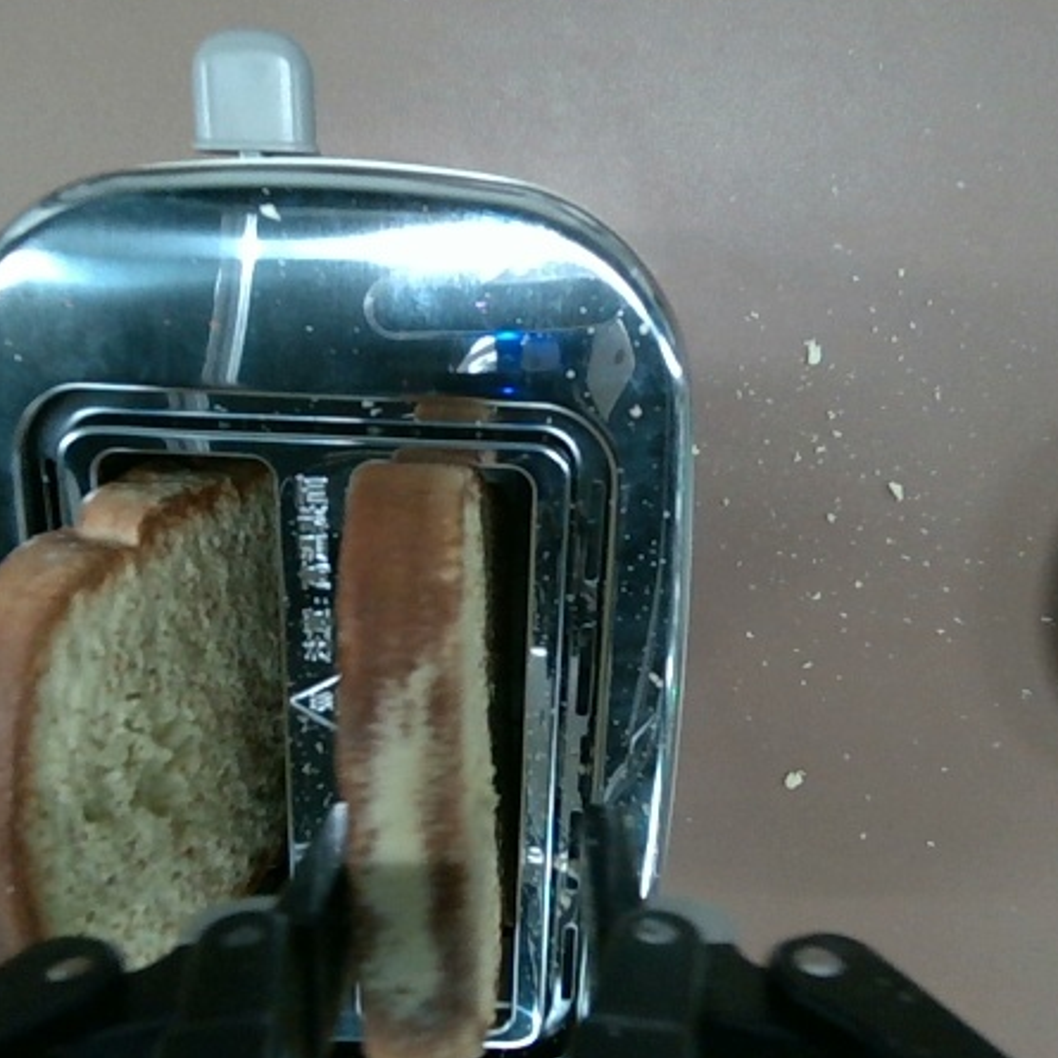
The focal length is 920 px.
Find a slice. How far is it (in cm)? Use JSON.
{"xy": [414, 605], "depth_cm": 14.0}
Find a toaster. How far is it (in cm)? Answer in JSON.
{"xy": [267, 300], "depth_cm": 17.1}
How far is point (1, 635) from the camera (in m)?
0.15
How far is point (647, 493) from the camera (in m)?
0.18
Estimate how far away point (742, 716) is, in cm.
39.4
